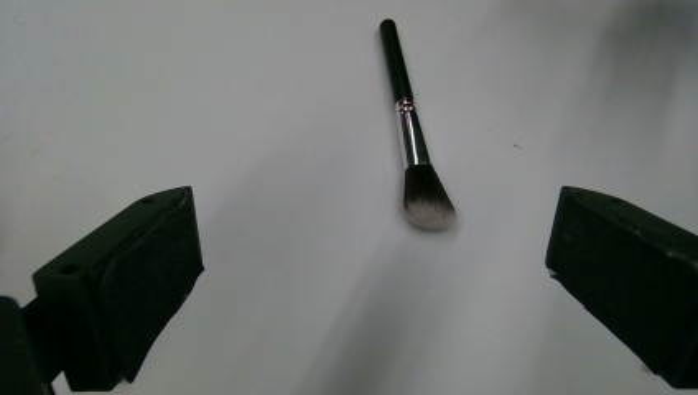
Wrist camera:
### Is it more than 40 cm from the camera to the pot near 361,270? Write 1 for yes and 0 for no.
No pot in view, so I can't say.

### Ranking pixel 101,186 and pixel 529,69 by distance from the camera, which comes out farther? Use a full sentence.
Between pixel 101,186 and pixel 529,69, the more distant from the lens is pixel 529,69.

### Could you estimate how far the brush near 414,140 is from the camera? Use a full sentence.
The photo places the brush near 414,140 at a depth of 19.5 cm.

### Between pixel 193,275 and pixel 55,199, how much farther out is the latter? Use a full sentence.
The depth of pixel 55,199 minus the depth of pixel 193,275 comes out to 9.2 cm.

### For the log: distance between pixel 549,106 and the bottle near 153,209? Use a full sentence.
I can't spot any bottle.

